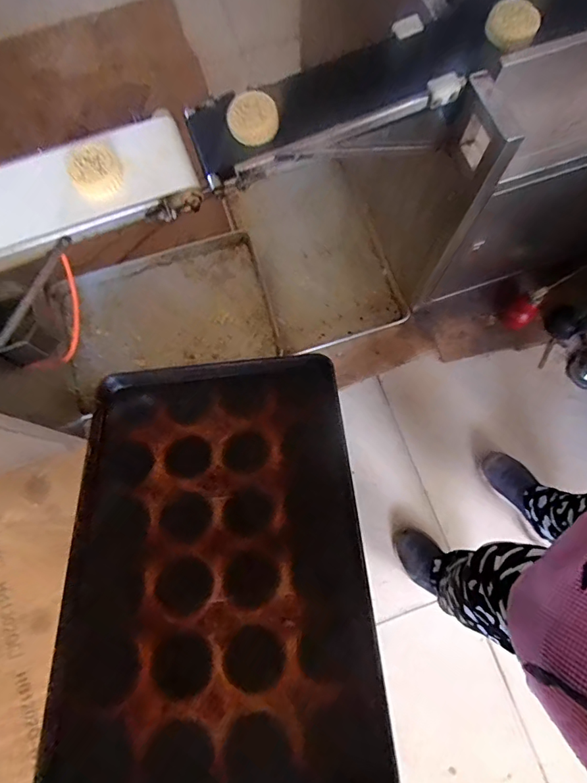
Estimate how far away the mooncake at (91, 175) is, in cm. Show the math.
Endpoints: (95, 140), (95, 201)
True size ≈ 8.6 cm
Size in pixels = 201 − 140 = 61 px
Focal length ≈ 460 px
Depth = focal length × true size / size in pixels = 460 × 8.6 / 61 = 64.9 cm
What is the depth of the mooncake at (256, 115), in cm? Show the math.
Endpoints: (252, 89), (252, 148)
True size ≈ 8.4 cm
Size in pixels = 148 − 89 = 59 px
Depth = focal length × true size / size in pixels = 460 × 8.4 / 59 = 65.5 cm
